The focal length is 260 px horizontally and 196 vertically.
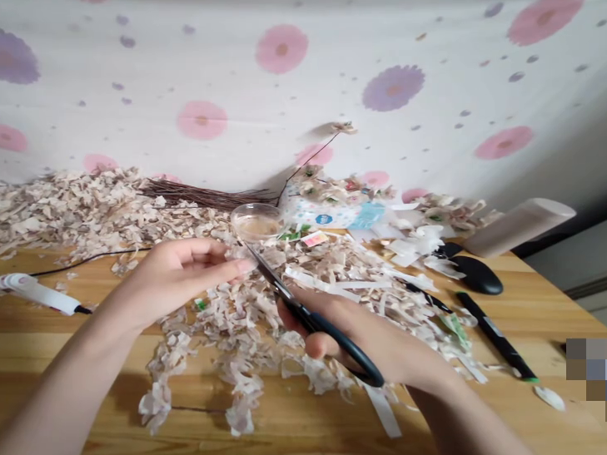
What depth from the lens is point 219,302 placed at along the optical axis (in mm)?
401

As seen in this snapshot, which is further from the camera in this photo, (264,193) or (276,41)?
(264,193)

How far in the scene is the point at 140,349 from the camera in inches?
12.55

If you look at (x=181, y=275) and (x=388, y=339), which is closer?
(x=181, y=275)

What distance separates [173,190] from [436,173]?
0.594 metres

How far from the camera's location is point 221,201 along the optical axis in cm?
55.8

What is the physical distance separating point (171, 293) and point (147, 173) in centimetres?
45.8

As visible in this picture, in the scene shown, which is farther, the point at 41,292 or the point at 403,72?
the point at 403,72

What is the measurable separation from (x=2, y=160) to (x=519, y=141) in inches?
42.24

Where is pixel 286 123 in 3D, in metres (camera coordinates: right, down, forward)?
(-0.030, -0.257, 0.480)

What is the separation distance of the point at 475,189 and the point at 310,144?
464mm

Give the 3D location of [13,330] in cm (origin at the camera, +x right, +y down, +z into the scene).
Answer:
(-36.9, 18.4, 27.1)

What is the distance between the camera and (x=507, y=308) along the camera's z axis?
0.582 metres

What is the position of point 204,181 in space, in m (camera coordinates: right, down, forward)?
(-0.221, -0.136, 0.556)

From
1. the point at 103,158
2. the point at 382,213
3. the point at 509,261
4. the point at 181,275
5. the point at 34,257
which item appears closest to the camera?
the point at 181,275

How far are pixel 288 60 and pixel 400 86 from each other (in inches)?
7.85

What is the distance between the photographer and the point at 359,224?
62.8 cm

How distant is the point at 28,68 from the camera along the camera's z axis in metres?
0.263

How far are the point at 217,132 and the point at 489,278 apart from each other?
2.006 feet

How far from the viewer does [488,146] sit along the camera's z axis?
2.129ft

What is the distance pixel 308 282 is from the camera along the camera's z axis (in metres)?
0.448

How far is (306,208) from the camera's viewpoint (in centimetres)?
54.8

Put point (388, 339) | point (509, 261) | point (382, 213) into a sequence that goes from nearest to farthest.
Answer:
point (388, 339) → point (382, 213) → point (509, 261)
